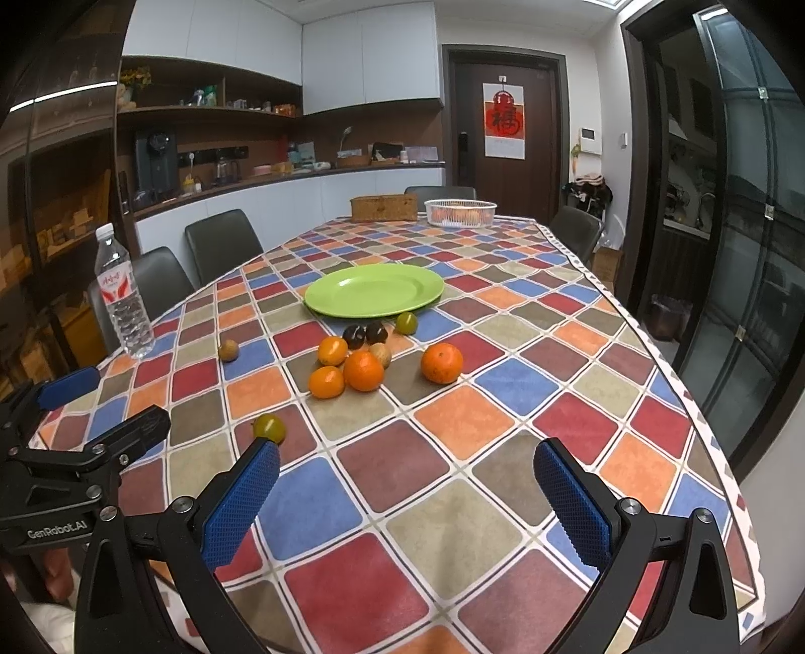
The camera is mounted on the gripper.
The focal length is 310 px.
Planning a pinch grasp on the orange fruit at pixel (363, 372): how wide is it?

roughly 1.6 inches

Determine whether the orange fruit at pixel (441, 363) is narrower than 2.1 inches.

yes

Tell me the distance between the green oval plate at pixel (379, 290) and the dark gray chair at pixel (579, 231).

roughly 24.5 inches

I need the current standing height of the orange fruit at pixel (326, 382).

roughly 1.0 inches

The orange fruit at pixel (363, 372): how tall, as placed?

roughly 1.4 inches

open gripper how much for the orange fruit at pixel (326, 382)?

roughly 1.4 inches

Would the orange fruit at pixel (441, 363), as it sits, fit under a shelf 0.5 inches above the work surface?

no

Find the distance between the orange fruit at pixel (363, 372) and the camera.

roughly 11.0 inches

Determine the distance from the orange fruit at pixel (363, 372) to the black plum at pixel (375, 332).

roughly 3.6 inches

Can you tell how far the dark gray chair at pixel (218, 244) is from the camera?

roughly 42.4 inches

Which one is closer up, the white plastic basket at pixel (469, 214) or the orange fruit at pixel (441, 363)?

the orange fruit

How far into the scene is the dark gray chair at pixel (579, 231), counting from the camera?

roughly 28.8 inches

